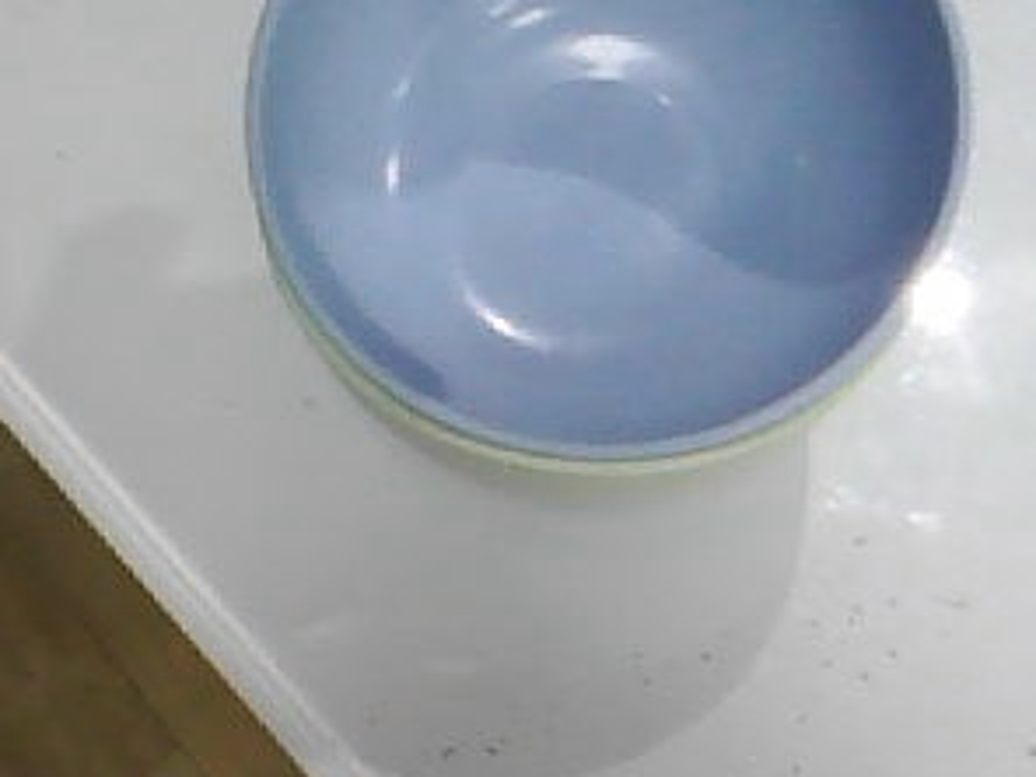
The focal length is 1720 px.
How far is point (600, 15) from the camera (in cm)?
37.5
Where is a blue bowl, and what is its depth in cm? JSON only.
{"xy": [610, 103], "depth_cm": 38.0}
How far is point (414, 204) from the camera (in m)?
0.37
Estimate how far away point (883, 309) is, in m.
0.31
